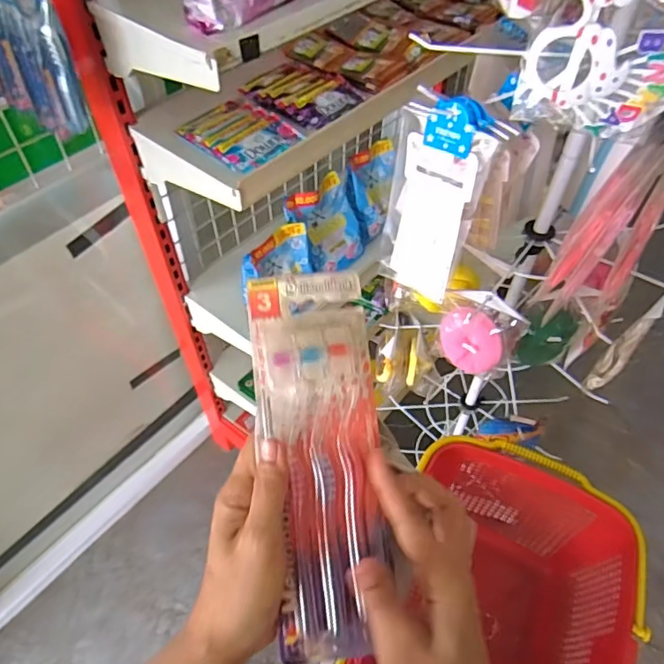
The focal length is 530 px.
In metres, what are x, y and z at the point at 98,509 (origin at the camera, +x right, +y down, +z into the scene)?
(-0.645, 0.491, 1.469)

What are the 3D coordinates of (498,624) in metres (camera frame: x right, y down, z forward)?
(0.244, 0.429, 0.754)

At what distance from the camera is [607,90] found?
415 millimetres

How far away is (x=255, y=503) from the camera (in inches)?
11.79

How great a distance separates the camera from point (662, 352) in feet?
5.652

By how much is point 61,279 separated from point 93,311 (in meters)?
0.115

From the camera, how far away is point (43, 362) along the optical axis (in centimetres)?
136.7

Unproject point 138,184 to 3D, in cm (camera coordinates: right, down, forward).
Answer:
(-30.9, -23.5, 87.4)

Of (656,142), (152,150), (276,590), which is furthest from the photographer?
(152,150)

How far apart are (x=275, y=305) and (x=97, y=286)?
1.218m

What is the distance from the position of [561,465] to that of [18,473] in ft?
4.236

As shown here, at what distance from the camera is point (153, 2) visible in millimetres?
780

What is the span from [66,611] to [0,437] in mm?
477

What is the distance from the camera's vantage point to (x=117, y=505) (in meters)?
1.490

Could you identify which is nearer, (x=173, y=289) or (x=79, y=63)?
(x=79, y=63)

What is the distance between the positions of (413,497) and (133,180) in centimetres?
74.1

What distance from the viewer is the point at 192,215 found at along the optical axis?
3.440 ft

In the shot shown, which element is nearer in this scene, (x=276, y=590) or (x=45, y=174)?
(x=276, y=590)

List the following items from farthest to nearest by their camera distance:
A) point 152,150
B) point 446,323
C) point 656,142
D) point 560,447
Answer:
point 560,447 > point 152,150 > point 446,323 > point 656,142

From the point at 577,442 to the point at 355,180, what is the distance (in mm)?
1043

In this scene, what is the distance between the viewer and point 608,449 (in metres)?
1.531

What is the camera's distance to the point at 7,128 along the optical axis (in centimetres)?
76.5

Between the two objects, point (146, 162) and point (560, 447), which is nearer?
point (146, 162)
